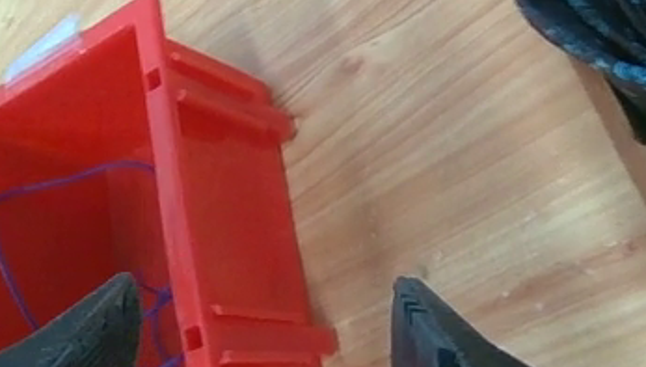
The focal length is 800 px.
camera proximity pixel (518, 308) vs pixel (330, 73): pixel (518, 308)
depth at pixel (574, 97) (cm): 26.8
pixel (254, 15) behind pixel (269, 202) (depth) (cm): 4.6
